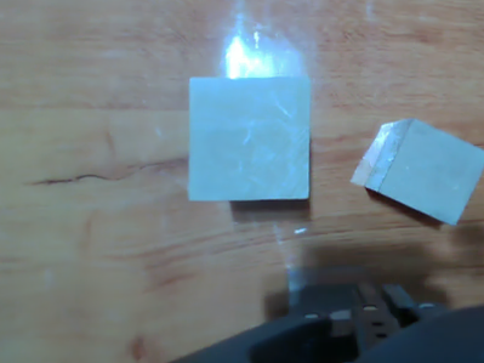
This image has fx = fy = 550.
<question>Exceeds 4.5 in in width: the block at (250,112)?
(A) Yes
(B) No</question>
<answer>(B)</answer>
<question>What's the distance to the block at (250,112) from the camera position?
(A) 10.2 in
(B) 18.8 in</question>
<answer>(A)</answer>
